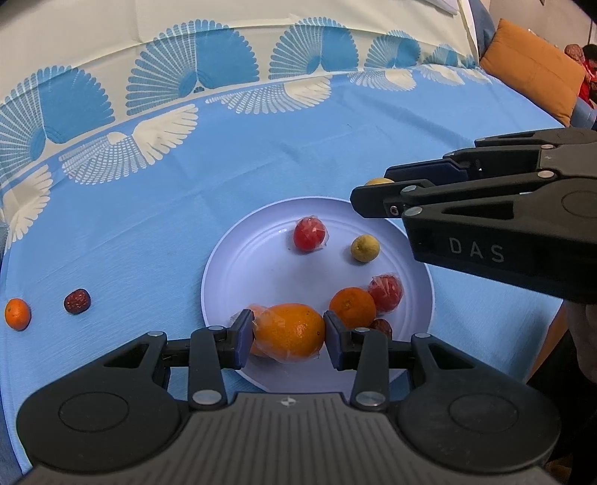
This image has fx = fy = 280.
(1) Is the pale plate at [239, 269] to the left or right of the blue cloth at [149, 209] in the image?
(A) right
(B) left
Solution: A
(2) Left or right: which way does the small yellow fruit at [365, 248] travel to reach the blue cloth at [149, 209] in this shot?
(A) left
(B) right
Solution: A
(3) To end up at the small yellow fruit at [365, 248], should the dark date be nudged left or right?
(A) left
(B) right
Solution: B
